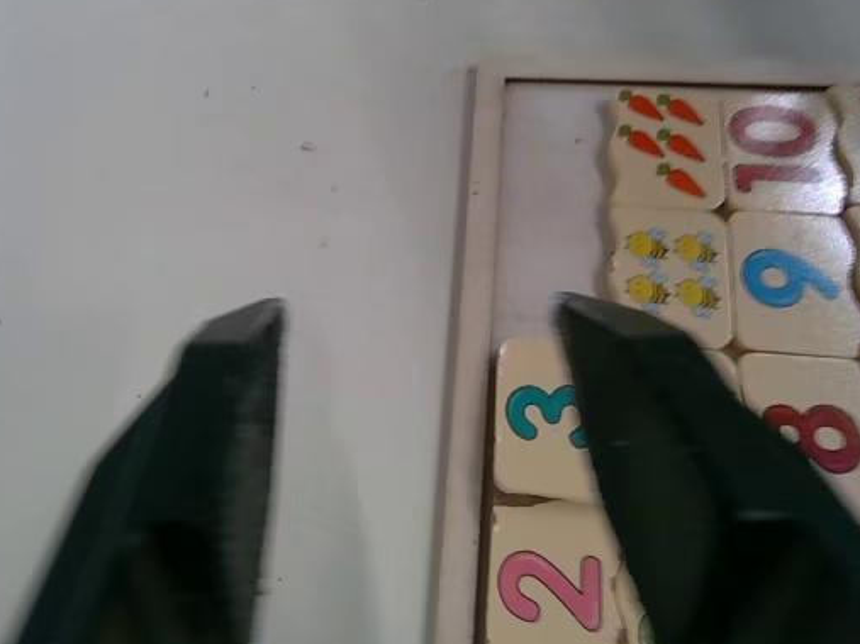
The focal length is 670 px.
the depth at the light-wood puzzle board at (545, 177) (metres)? 0.179 m
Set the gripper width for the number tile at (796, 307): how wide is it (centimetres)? 2.6 cm
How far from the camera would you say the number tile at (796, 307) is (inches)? 6.1 in
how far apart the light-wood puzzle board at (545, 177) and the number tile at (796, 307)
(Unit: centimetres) 6.7 cm
